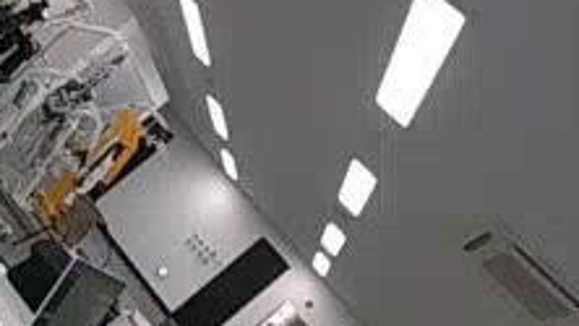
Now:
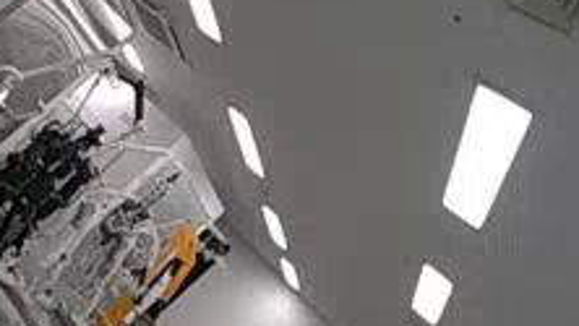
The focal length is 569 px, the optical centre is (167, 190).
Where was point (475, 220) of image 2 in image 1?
[403, 118]
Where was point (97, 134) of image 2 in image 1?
[41, 8]
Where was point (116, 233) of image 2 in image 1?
[58, 113]
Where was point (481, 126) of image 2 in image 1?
[418, 25]
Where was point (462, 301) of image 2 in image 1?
[384, 194]
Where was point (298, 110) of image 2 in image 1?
out of view
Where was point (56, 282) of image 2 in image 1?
out of view
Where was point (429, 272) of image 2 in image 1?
[356, 167]
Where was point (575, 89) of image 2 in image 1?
out of view
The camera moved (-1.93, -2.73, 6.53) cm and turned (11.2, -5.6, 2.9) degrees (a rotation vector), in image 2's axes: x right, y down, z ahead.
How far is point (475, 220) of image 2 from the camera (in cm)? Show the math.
Match in image 1: (403, 118)
Lens distortion: small
With the camera's turn undone = (403, 118) rotated by (-11.2, 5.6, -2.9) degrees = (468, 215)
Disparity in x = 468 − 475 = -7 px, too small to triangulate
Estimated depth ≈ 333.6 cm
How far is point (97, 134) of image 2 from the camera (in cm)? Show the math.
Match in image 1: (41, 8)
Lens distortion: small
With the camera's turn undone = (41, 8) rotated by (-11.2, 5.6, -2.9) degrees = (96, 132)
Disparity in y = 132 − 134 = -2 px, too small to triangulate
Estimated depth ≈ 331.6 cm
